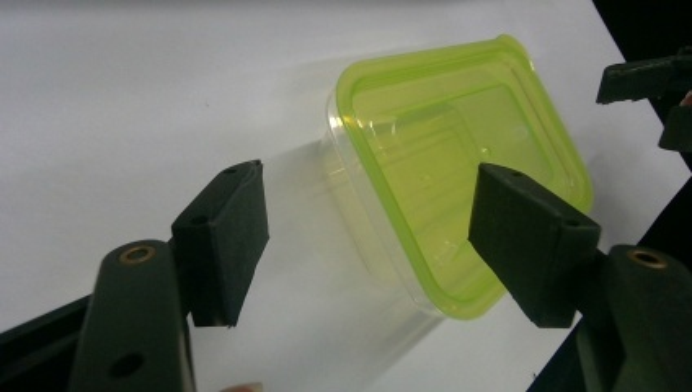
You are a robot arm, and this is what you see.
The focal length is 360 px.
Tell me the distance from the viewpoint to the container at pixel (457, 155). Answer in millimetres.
229 millimetres or so.

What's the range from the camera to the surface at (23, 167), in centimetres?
11.9 centimetres or so.

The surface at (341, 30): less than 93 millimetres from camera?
no

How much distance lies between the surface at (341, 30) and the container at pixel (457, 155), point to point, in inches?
Close to 4.2 inches.

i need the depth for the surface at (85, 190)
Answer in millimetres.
It's 126 millimetres away.

